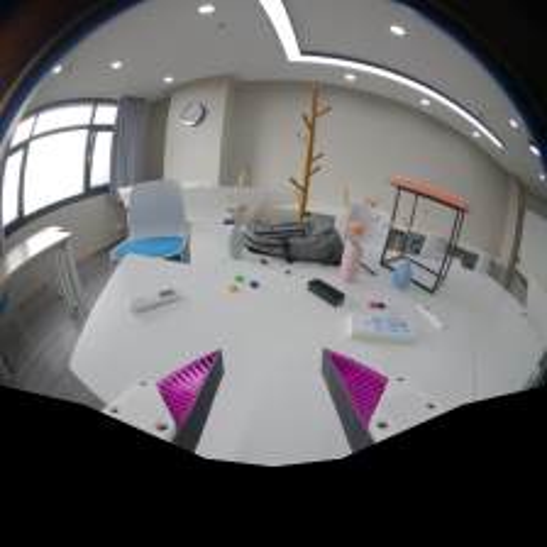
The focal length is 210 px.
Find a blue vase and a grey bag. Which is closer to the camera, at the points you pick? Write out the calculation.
Blue vase: pixel (404, 274), depth: about 78.8 cm
Grey bag: pixel (316, 240), depth: about 93.0 cm
Depths: 78.8 < 93.0
Closer: blue vase
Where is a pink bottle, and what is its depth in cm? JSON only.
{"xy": [352, 257], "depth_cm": 78.2}
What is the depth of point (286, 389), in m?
0.374
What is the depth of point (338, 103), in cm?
217.1
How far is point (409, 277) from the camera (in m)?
0.785
